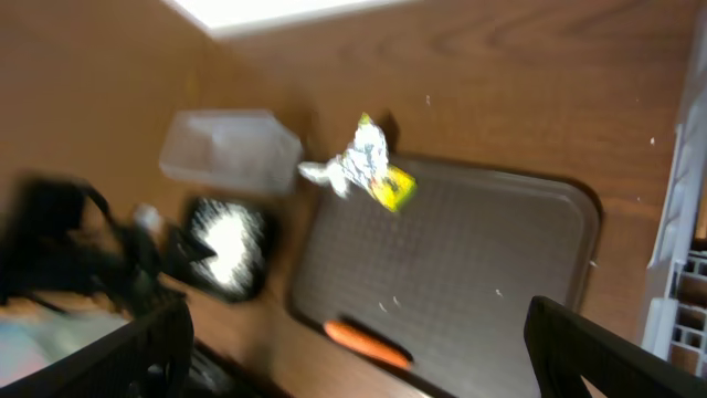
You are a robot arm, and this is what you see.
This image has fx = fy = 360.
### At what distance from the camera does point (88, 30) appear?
81.0 centimeters

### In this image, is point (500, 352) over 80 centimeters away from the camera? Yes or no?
no

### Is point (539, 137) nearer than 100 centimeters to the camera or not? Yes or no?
yes

